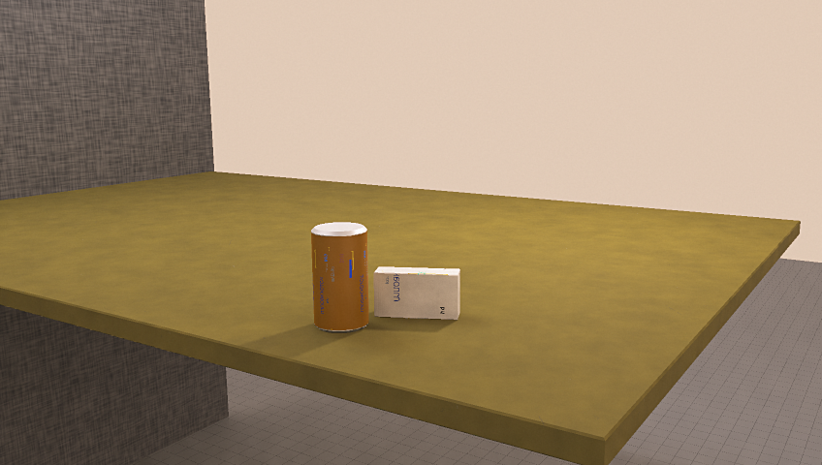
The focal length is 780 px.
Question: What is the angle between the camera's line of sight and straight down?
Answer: approx. 79°

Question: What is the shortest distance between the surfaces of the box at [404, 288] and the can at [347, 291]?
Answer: approx. 0.7 inches

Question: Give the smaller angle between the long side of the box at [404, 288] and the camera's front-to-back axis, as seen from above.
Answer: approx. 81°

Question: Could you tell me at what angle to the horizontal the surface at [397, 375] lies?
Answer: approx. 0°

